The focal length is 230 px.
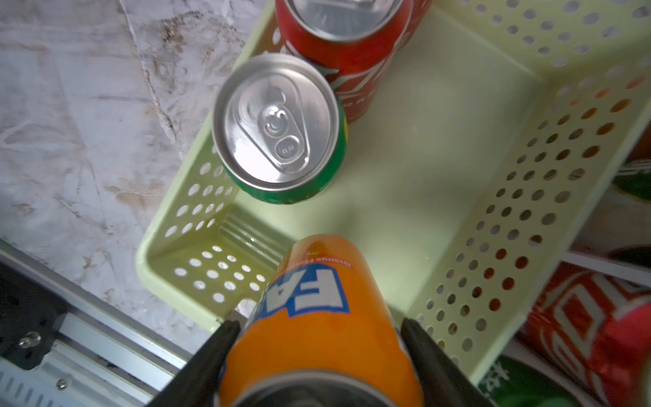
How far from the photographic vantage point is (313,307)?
67 millimetres

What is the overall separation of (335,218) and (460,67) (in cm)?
16.8

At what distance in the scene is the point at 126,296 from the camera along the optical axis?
0.744ft

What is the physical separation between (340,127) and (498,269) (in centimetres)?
14.5

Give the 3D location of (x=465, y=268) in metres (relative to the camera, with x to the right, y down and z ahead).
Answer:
(0.114, 0.049, 0.180)

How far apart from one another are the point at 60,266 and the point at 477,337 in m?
0.368

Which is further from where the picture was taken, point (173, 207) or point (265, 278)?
point (265, 278)

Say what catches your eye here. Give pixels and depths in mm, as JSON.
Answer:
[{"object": "orange can", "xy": [316, 310], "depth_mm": 66}]

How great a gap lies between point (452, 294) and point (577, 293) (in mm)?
68

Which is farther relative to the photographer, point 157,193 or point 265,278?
point 157,193

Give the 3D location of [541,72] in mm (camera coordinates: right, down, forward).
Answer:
(189, -104, 195)

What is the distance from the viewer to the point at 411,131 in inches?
8.16

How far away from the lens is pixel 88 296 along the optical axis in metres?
0.229

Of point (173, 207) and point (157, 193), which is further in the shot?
point (157, 193)

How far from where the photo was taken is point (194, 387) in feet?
0.212

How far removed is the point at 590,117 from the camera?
0.150 meters

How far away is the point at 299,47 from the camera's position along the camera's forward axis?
0.346 ft

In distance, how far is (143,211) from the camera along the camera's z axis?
222 mm
